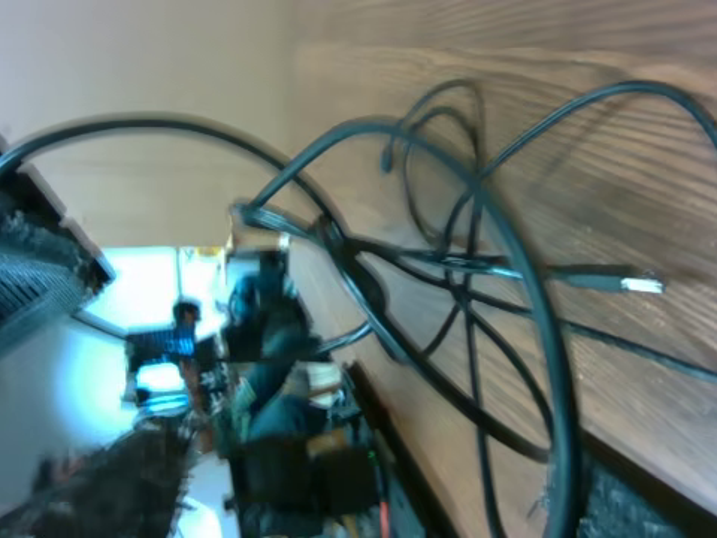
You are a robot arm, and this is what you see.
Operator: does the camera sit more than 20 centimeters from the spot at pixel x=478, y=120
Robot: yes
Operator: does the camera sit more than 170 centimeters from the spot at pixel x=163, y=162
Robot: no
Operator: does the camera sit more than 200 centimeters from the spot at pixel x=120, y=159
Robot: no
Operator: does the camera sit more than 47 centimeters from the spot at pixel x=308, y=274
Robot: yes
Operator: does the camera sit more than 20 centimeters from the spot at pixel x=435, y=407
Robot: yes
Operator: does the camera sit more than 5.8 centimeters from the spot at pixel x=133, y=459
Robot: yes
